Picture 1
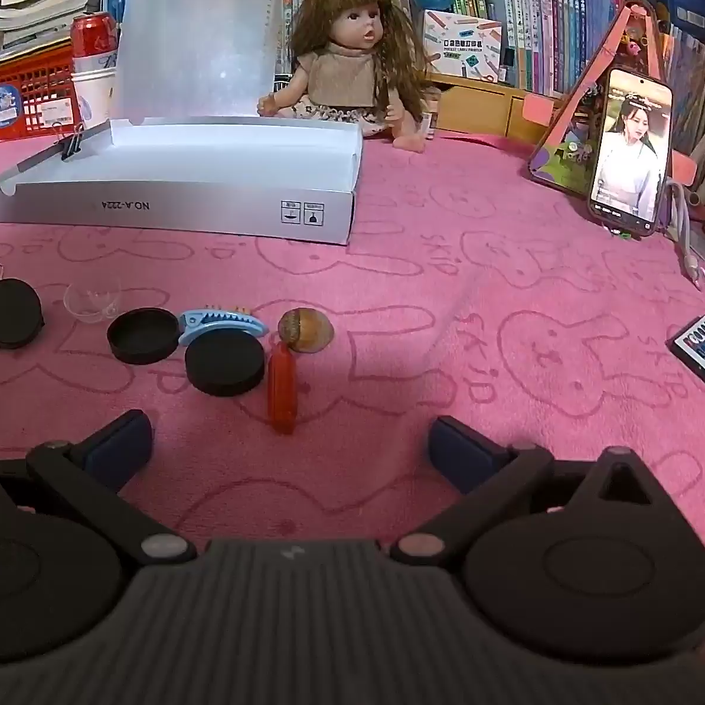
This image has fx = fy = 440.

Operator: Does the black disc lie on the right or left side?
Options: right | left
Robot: left
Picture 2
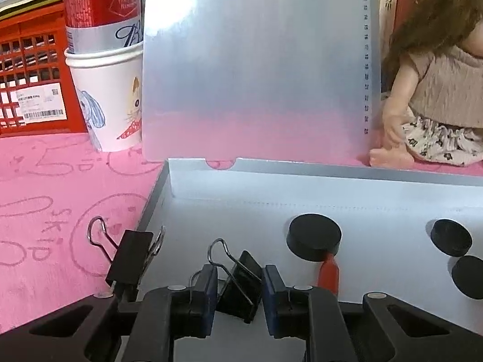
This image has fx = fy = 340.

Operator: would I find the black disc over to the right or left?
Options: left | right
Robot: right
